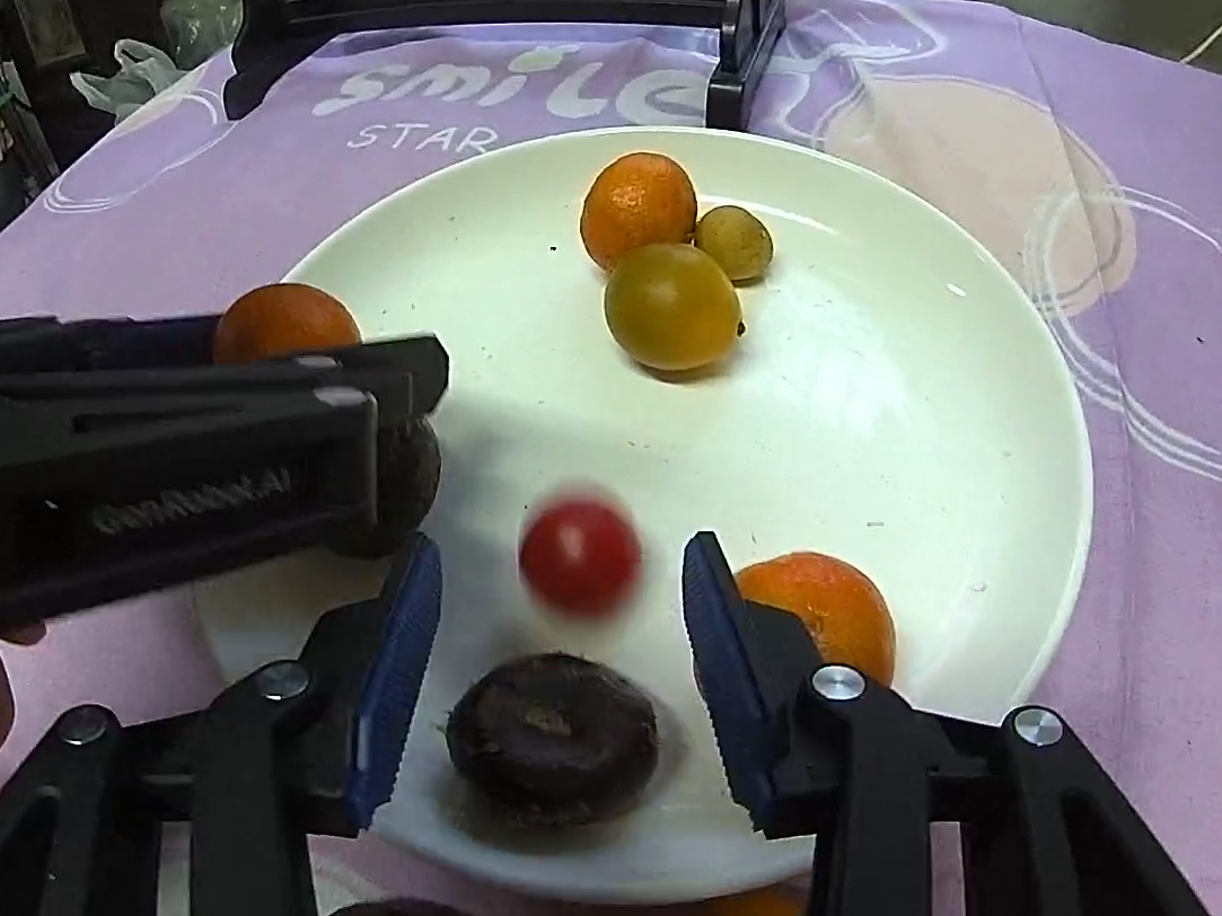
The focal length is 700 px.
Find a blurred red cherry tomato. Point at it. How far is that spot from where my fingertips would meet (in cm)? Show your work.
Where the fingertips would meet: at (569, 566), depth ≈ 12.9 cm
Blurred red cherry tomato: at (580, 555), depth ≈ 15.5 cm
Ahead = object depth − fingertip depth = 15.5 − 12.9 = 2.6 cm
Right of the fingertips ≈ 0.3 cm
Down from the fingertips ≈ 0.5 cm
Total distance = √(ahead² + right² + down²) = √(2.6² + 0.3² + 0.5²) = 2.7 cm
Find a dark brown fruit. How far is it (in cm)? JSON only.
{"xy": [552, 741], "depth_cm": 12.3}
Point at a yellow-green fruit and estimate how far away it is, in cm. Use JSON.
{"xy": [670, 307], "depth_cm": 19.6}
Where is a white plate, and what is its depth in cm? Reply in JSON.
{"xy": [899, 420], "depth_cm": 18.9}
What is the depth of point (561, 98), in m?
0.339
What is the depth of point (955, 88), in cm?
29.2
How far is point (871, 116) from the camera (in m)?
0.291
